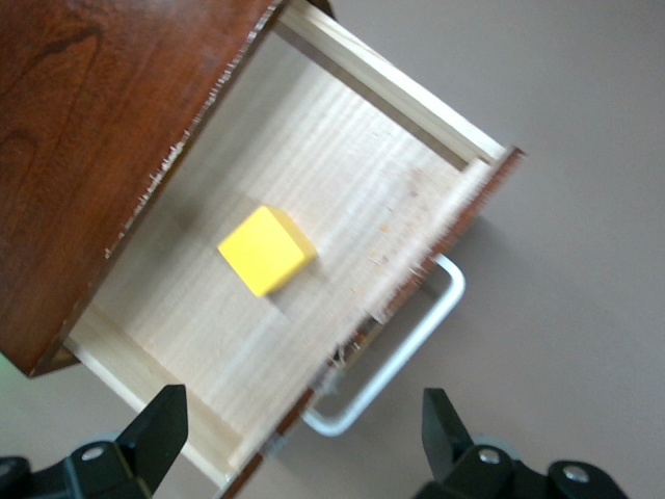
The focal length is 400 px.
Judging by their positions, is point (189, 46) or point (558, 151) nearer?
point (189, 46)

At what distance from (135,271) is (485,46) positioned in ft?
1.363

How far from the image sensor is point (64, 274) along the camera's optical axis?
0.278 metres

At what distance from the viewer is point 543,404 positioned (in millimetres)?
408

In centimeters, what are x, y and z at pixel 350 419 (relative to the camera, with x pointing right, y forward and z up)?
(1.2, 30.5, -12.8)

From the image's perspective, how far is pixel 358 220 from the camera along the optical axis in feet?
1.083

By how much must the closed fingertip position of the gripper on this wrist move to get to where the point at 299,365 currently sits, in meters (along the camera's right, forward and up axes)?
(-0.019, 0.178, -0.037)

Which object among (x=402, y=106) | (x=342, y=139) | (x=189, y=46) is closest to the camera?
(x=189, y=46)

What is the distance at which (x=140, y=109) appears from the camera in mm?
265

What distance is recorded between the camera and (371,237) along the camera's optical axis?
329 millimetres

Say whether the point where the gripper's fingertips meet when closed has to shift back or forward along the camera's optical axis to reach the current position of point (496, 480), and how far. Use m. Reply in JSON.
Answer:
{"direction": "back", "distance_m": 0.069}

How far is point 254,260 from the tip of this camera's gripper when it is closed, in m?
0.149

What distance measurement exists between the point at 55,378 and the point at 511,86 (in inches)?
26.07

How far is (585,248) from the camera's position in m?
0.399

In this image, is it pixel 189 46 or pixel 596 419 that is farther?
pixel 596 419

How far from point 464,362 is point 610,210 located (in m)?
0.210

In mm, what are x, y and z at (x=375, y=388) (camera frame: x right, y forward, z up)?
(30, 302, -103)

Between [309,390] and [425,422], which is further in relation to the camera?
[309,390]

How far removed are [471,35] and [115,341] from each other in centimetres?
46.0

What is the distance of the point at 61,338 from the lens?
28.7 cm

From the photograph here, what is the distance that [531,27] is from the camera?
1.343ft

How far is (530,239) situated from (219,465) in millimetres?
353

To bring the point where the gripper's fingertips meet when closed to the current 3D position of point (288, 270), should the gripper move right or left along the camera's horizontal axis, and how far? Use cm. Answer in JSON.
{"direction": "left", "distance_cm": 2.3}

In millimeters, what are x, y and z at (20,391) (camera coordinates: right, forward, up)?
(-429, 542, -191)

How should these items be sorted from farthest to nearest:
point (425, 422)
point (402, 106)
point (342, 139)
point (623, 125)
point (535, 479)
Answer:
1. point (623, 125)
2. point (342, 139)
3. point (402, 106)
4. point (425, 422)
5. point (535, 479)

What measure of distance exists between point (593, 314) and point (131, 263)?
17.59 inches

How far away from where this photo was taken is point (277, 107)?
336 millimetres
